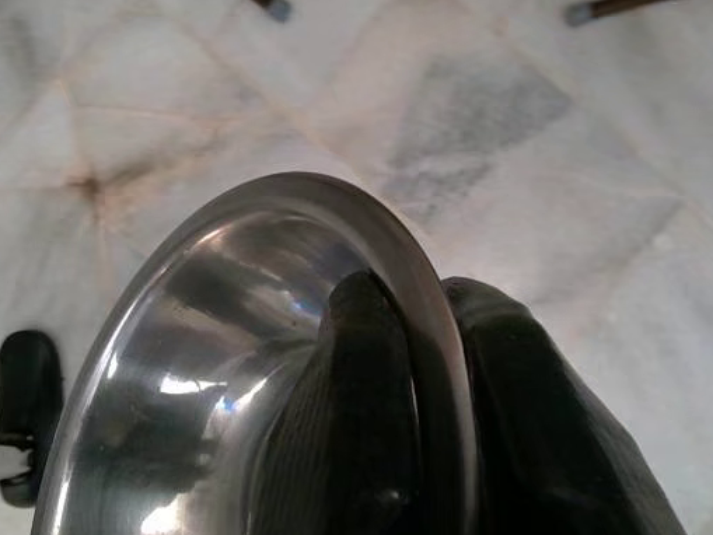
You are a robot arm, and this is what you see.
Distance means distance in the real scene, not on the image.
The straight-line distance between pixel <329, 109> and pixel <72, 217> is 339 mm.
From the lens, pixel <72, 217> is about 663 mm away.
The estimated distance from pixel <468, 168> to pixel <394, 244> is 629 mm.
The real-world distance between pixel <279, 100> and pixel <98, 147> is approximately 228 mm.
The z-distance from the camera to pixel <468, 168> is 695 mm.
